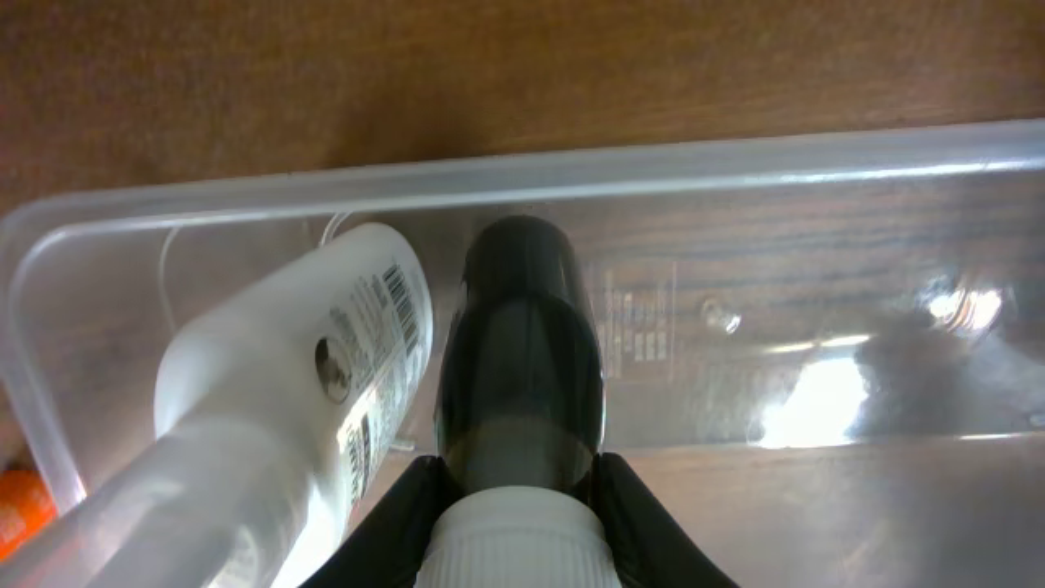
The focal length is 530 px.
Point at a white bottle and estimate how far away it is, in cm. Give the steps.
Pixel: (291, 369)
Opposite edges: (159, 378), (347, 520)
Size in the image = sqrt((347 - 159)**2 + (520 - 378)**2) = 236 px
Actual size ~ 4.5 cm
Depth = focal length * actual size / size in the image = 530 * 4.5 / 236 = 10.1 cm
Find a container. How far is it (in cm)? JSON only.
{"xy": [813, 267], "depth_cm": 18.3}
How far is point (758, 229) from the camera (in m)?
0.179
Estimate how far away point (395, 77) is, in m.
0.168
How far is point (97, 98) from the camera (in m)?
0.173
